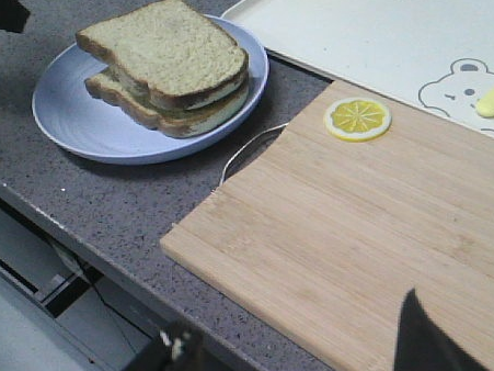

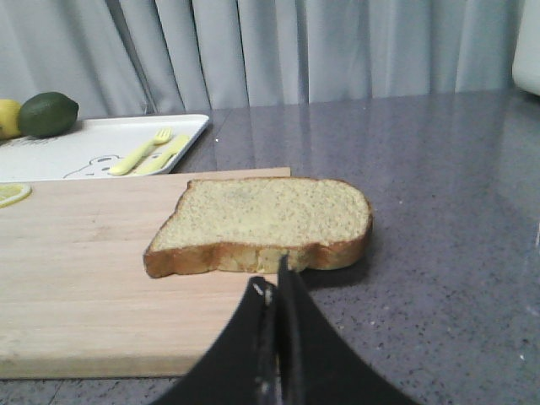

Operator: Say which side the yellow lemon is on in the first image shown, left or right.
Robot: right
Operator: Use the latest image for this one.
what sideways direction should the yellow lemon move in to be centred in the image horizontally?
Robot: right
